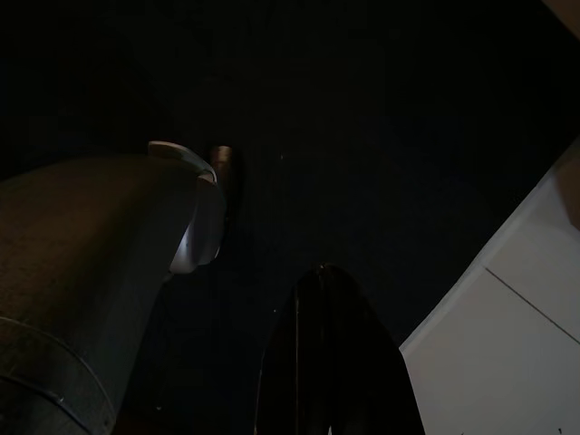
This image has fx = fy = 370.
Looking through the camera, the surface at x=45, y=334 is about ten centimetres away.
Measured from the camera, the surface at x=318, y=156 is sixty-one centimetres away.
Measured from the camera, the surface at x=405, y=323 is sixty-seven centimetres away.
